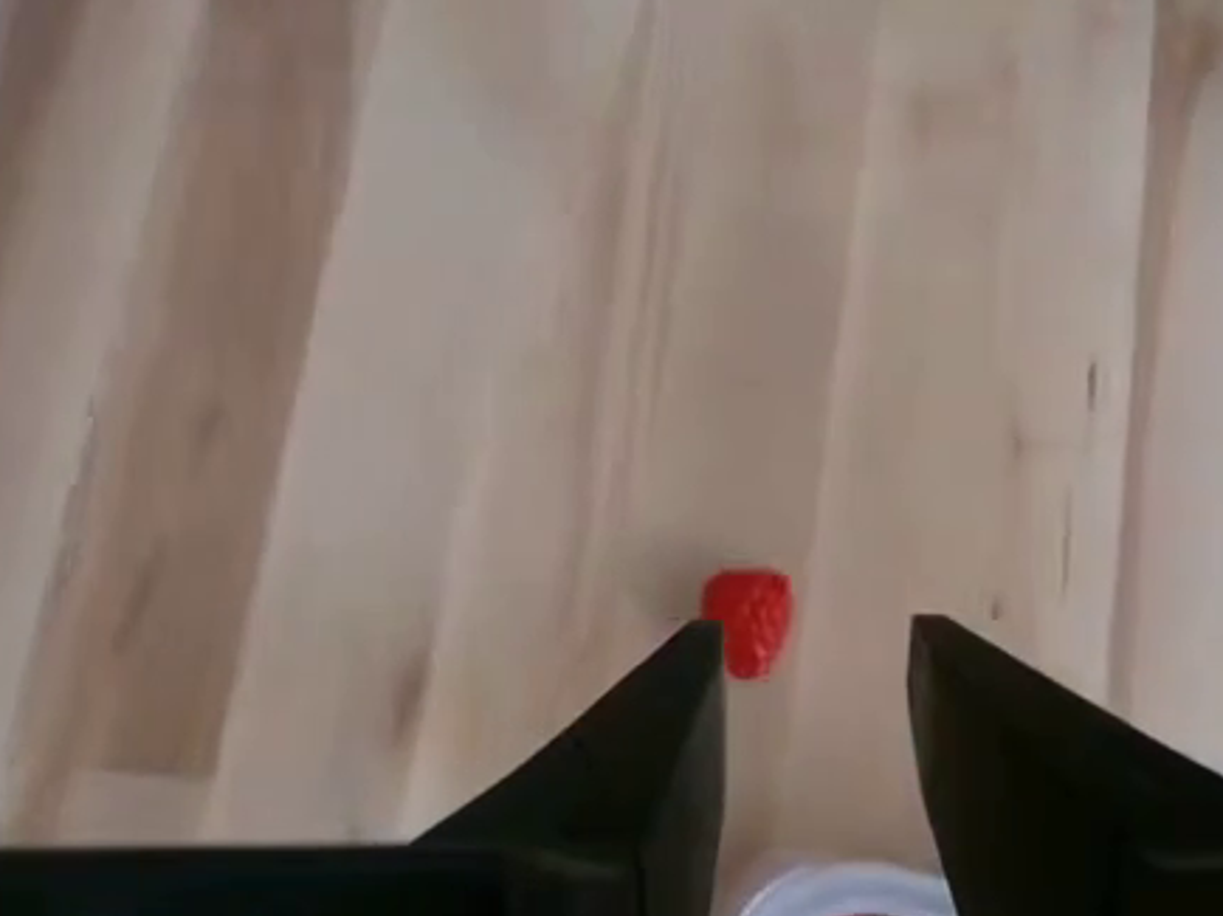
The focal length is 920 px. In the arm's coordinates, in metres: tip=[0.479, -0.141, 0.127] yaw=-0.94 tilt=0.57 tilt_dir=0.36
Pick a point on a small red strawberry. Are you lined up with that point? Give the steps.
Small red strawberry: pixel (748, 618)
Where the gripper would land: (698, 660)
Gap right in the picture ≈ 0.009 m
Gap up in the picture ≈ 0.009 m
Picture right, in the arm's axes = (cos(yaw), sin(yaw)) = (cos(-0.94), sin(-0.94)) = (0.590, -0.808)
Picture up, in the arm's axes = (-sin(yaw), cos(yaw)) = (0.808, 0.590)
Move = gap right * picture right + gap up * picture up = 0.009 * (0.590, -0.808) + 0.009 * (0.808, 0.590) = (0.013, -0.002) m
Target = tip + move = (0.479, -0.141) + (0.013, -0.002) = (0.492, -0.143) m
Distance to move = sqrt(0.013^2 + (-0.002)^2) = 0.013 m
Lined up (within 0.02 m)? 0.013 < 0.02, so yes
